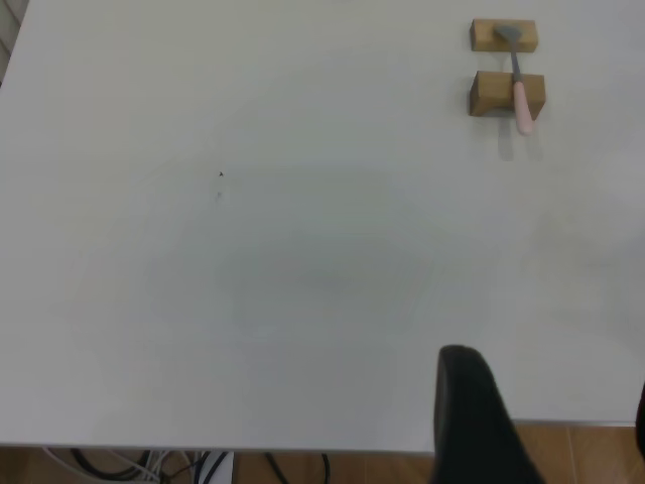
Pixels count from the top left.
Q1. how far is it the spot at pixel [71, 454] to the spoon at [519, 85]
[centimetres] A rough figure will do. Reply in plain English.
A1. The segment joining the spot at pixel [71, 454] and the spoon at [519, 85] has a length of 123 centimetres.

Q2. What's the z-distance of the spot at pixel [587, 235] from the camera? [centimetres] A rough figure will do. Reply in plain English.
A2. By my estimate, the spot at pixel [587, 235] is 52 centimetres from the camera.

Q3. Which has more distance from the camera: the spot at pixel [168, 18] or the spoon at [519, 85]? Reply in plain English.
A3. Of the spoon at [519, 85] and the spot at pixel [168, 18], the one farther from the camera is the spot at pixel [168, 18].

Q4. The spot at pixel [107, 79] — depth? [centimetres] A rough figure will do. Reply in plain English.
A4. The estimated depth of the spot at pixel [107, 79] from the camera is 60 centimetres.

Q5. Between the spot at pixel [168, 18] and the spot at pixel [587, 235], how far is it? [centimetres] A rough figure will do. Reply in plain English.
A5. In the real scene, the spot at pixel [587, 235] and the spot at pixel [168, 18] are separated by 45 centimetres, point to point.

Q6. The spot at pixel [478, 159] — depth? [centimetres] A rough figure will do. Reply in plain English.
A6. Looking through the camera, the spot at pixel [478, 159] is about 55 centimetres away.

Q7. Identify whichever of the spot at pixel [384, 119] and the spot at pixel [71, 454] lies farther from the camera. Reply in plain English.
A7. Comparing the spot at pixel [71, 454] and the spot at pixel [384, 119], the more distant object is the spot at pixel [71, 454].

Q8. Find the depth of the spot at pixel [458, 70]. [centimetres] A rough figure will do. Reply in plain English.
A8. The spot at pixel [458, 70] sits 60 centimetres from the camera.

